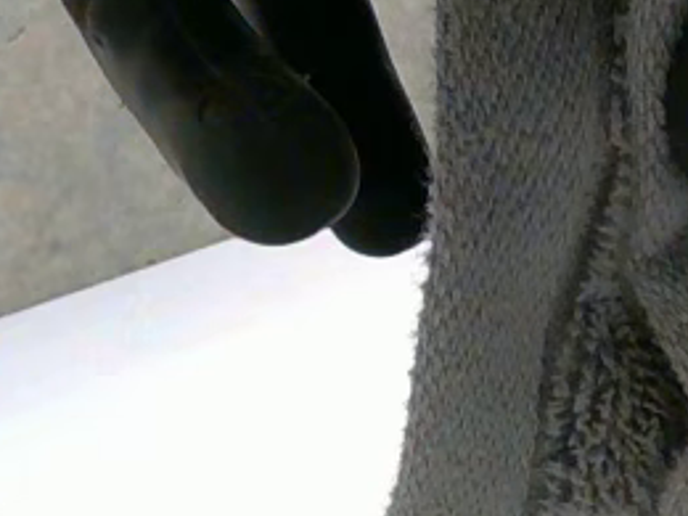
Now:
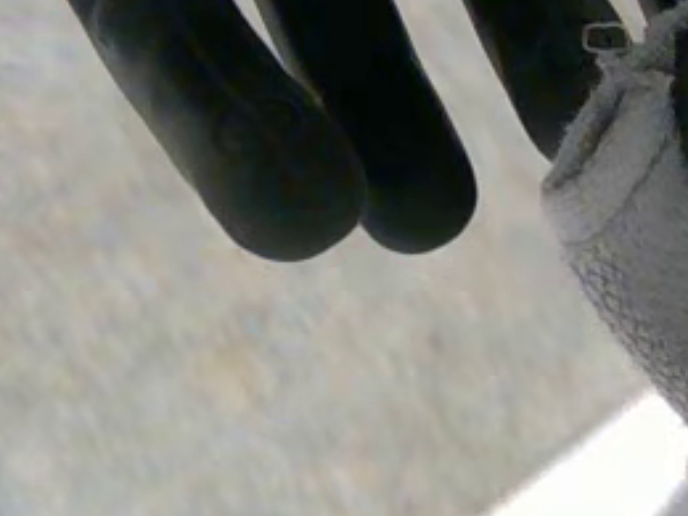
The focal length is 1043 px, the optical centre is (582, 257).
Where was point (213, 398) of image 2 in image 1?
out of view
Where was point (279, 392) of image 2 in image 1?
out of view
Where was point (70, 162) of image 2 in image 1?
out of view
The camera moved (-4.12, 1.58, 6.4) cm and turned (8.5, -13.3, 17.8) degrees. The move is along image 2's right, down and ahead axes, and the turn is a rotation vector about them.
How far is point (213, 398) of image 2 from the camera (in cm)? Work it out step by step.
In image 1: out of view, so can't triangulate
Depth by eye ≈ 56.7 cm
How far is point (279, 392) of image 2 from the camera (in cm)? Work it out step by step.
In image 1: out of view, so can't triangulate
Depth by eye ≈ 57.5 cm
